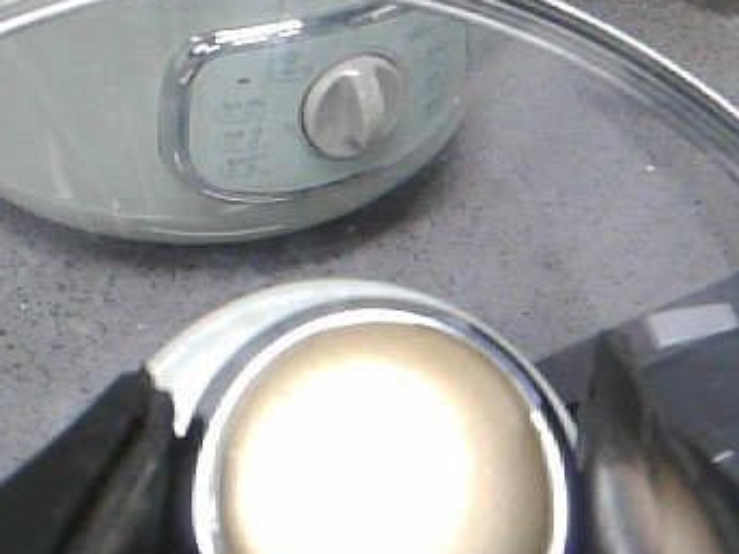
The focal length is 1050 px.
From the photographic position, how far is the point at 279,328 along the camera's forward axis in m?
0.115

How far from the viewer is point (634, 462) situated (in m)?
0.102

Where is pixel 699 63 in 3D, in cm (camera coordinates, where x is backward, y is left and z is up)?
(-53.1, -16.8, 10.9)

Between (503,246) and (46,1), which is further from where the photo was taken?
(503,246)

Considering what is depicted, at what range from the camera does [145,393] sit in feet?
0.362

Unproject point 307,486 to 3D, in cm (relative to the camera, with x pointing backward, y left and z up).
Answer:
(-10.7, 0.6, -2.1)

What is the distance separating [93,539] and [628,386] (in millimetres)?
54

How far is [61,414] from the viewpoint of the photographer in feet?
1.217

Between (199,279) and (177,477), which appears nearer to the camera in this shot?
(177,477)

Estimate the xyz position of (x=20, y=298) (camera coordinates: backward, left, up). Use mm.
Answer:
(-403, 131, -8)

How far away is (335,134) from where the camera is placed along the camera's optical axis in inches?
14.32

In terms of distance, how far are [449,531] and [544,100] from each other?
0.421 m

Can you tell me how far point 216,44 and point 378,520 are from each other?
9.90 inches

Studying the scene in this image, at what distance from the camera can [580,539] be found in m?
0.107

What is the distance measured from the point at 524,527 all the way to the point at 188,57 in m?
0.258

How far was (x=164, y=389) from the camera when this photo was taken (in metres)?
0.116

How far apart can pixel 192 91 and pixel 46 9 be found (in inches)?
5.84

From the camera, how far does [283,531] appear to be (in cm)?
10.5

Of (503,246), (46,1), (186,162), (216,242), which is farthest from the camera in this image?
(503,246)

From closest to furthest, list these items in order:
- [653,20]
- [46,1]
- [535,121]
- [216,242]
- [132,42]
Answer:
[46,1], [132,42], [216,242], [535,121], [653,20]

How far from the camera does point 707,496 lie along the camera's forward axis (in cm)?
9.1

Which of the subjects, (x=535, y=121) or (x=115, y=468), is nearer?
(x=115, y=468)
